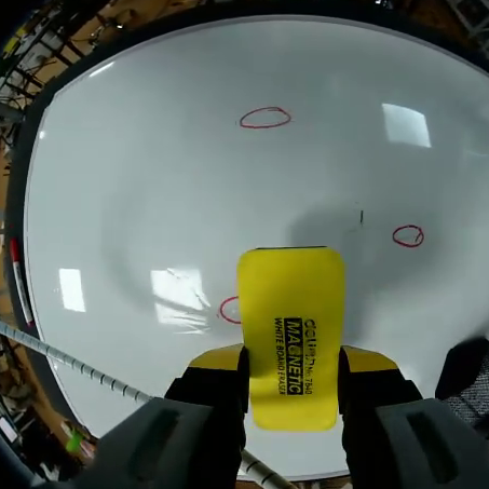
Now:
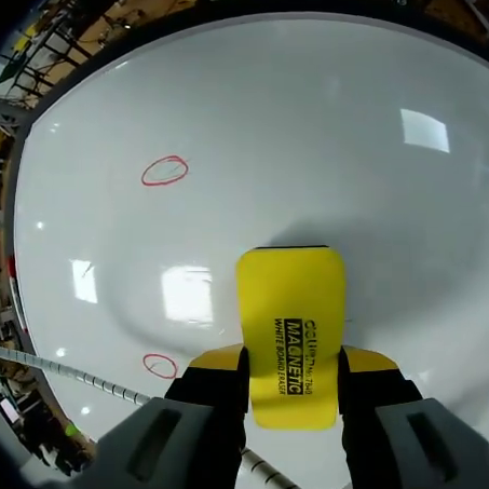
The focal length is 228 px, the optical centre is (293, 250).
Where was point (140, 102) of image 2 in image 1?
[224, 64]
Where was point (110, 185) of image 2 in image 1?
[195, 128]
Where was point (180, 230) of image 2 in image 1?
[285, 164]
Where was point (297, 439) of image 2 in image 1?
hidden
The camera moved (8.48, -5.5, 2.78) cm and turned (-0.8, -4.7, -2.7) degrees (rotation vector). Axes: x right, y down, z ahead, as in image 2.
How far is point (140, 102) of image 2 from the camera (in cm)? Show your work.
Match in image 1: (224, 64)
Lens distortion: too large to triangulate
Depth ≈ 12.8 cm
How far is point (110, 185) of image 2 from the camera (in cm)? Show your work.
Match in image 1: (195, 128)
Lens distortion: too large to triangulate
Depth ≈ 13.6 cm
